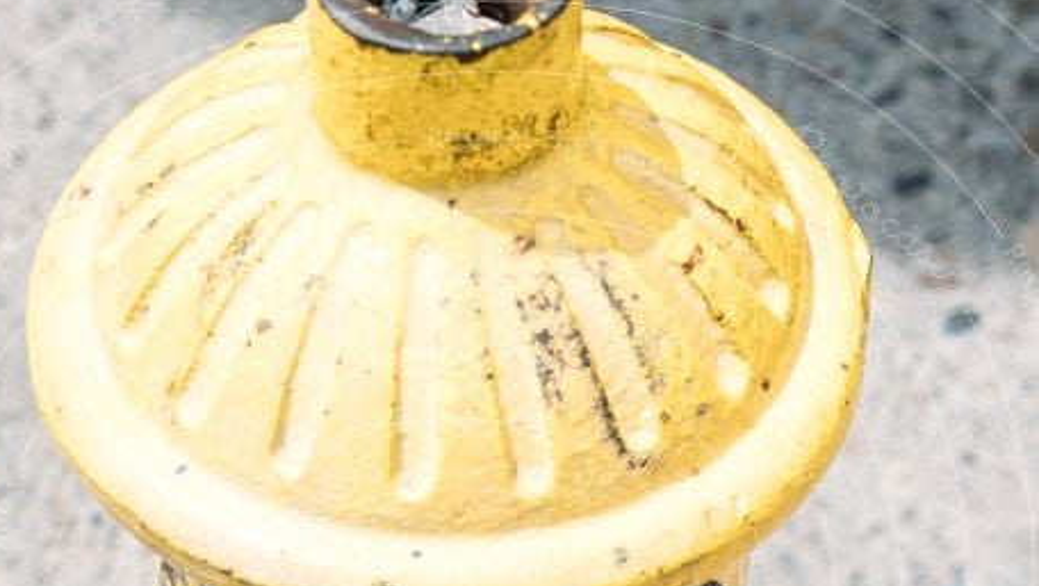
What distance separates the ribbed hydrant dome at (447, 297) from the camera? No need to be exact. Maybe 106 cm.
